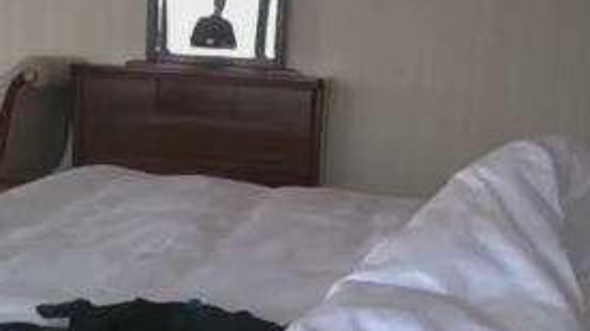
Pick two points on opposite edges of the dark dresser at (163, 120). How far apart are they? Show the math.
Physical size ≈ 115.1 cm
Opposite edges: (73, 115), (322, 130)
Size in pixels = √((322 - 73)² + (130 - 115)²) = 249 px
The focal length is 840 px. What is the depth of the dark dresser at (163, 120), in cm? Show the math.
Distance from the camera = focal length · physical size / size in pixels = 840 · 115.1 / 249 = 388.3 cm
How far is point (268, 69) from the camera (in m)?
4.11
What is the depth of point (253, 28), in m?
4.21
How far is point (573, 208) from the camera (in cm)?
128.9
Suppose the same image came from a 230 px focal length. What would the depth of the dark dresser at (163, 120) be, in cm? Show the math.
Distance from the camera = focal length · physical size / size in pixels = 230 · 115.1 / 249 = 106.3 cm
